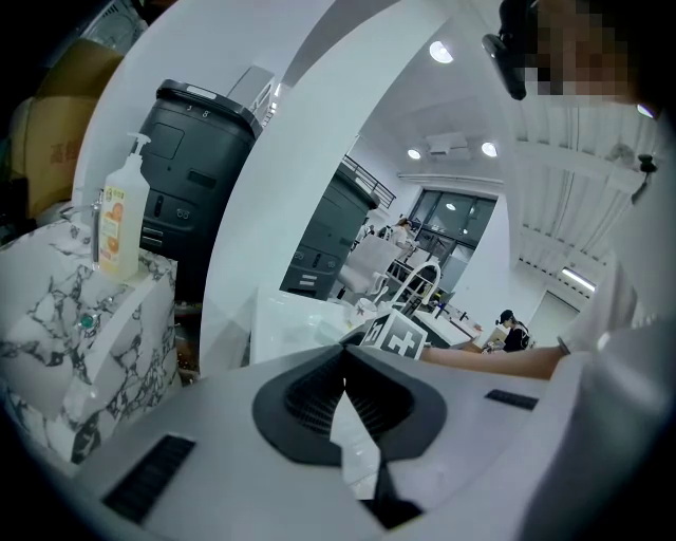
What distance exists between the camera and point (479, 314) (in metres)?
3.60

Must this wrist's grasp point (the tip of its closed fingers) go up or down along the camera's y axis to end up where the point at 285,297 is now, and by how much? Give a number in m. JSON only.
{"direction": "down", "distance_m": 0.035}

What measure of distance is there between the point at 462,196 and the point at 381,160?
3571mm

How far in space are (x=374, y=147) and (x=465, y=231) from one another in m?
4.84

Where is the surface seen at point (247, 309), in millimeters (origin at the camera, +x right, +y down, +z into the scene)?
(-295, 129, 456)

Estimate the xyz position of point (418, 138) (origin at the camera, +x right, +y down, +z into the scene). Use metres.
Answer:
(2.661, -4.425, 4.200)

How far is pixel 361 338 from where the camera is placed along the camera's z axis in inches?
12.10

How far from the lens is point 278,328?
35.7cm

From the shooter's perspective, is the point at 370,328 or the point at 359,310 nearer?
the point at 370,328

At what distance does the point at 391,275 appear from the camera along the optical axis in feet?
11.85

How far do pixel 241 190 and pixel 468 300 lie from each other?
5.51 meters

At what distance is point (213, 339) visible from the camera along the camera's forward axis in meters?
0.44

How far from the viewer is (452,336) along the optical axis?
112.9 centimetres

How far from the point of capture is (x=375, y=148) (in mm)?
5589

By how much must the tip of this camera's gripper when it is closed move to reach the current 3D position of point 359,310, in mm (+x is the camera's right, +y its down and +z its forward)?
(58, 91, 431)

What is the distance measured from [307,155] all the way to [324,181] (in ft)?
0.26

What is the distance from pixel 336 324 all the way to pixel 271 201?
418mm

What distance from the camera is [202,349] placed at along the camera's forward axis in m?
0.43

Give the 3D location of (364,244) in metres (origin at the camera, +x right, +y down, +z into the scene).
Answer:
(0.272, -0.269, 1.749)

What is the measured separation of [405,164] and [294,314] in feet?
25.45

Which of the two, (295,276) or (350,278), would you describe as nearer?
(295,276)

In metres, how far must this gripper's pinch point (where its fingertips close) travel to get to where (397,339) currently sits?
0.11

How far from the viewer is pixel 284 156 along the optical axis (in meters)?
0.33

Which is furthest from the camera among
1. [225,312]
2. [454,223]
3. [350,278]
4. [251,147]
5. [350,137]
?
[454,223]

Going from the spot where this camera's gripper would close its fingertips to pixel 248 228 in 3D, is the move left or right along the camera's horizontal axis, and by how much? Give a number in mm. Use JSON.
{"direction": "left", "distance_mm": 242}

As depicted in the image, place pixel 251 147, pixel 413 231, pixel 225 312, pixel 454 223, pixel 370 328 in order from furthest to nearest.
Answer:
pixel 413 231
pixel 454 223
pixel 251 147
pixel 225 312
pixel 370 328

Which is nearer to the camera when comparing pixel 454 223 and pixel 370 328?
pixel 370 328
